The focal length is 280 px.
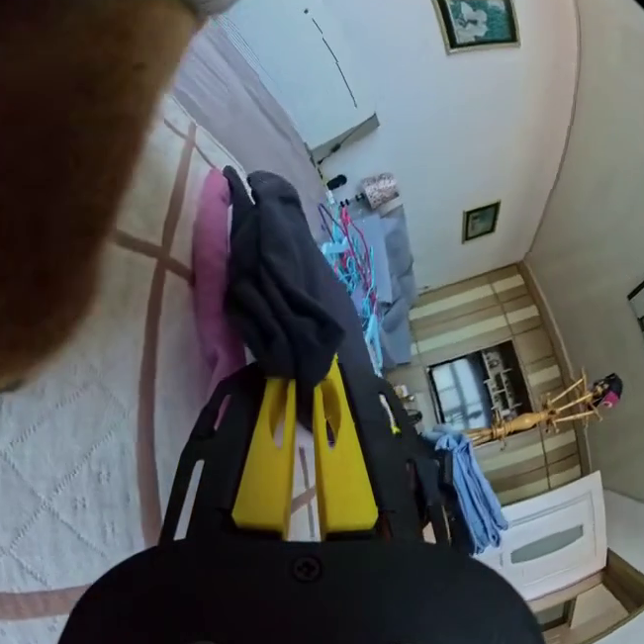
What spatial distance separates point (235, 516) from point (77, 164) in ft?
0.84

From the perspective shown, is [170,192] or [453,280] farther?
[453,280]

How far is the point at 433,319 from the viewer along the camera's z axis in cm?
498.2

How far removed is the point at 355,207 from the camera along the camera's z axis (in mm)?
2685

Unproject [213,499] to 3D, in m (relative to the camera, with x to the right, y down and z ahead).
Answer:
(-0.028, 0.045, 0.058)

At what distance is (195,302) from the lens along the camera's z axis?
0.23m

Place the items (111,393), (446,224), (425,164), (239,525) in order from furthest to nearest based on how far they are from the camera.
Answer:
(446,224), (425,164), (111,393), (239,525)

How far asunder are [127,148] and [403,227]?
3095 millimetres

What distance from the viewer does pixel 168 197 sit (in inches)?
9.79

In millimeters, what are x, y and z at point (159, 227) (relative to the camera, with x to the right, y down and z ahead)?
(-147, -93, 224)

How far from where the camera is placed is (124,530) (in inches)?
3.95

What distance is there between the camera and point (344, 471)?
2.78 inches

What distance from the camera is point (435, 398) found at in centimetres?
457.0

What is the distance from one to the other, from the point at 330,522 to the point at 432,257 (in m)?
4.49

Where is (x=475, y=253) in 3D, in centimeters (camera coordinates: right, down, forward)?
(249.0, -114.7, 413.4)

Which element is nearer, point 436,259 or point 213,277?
point 213,277

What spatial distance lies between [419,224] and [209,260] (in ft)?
11.83

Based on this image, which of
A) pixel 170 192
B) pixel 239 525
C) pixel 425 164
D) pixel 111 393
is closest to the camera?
pixel 239 525

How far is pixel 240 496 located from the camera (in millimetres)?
61

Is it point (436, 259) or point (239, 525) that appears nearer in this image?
point (239, 525)

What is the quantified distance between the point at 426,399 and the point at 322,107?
4298 mm

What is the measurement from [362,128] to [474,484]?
2537 millimetres

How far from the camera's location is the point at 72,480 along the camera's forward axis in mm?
88
